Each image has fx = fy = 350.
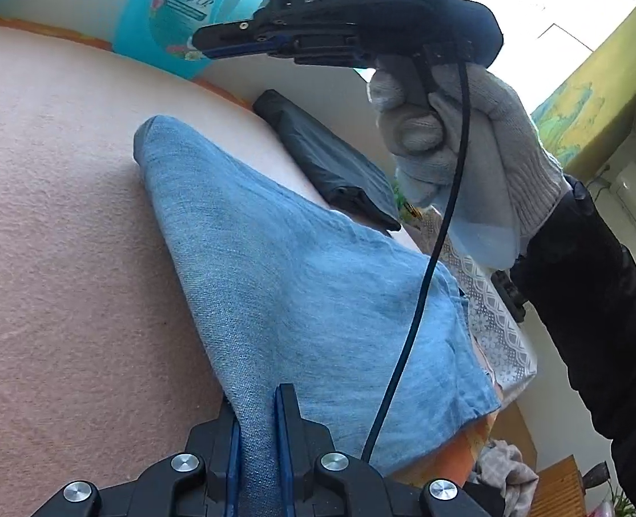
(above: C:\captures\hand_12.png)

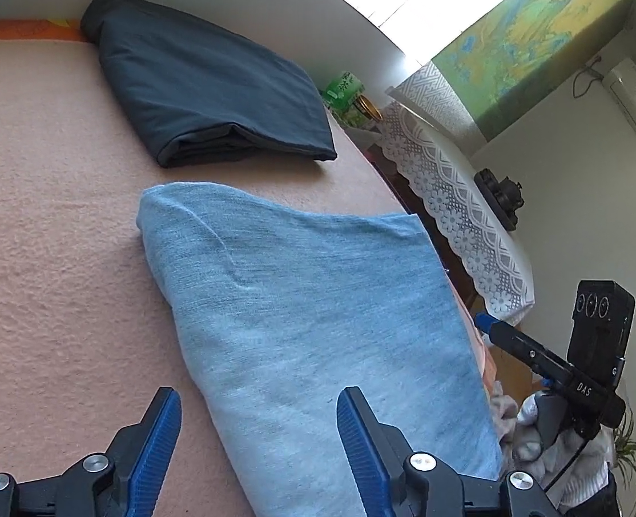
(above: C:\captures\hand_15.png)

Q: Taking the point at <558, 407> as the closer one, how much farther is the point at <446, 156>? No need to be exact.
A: 667 mm
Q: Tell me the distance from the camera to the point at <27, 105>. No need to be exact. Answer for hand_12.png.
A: 181 mm
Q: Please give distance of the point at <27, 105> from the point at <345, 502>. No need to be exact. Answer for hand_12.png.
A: 304 mm
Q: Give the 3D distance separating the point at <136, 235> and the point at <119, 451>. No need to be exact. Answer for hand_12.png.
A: 115 mm
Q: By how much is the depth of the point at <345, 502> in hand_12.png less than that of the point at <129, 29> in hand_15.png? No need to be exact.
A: 180 mm
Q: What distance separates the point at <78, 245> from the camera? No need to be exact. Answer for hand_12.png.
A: 137 mm
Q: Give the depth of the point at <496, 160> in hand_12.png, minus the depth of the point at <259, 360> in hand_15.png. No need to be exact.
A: 43 mm
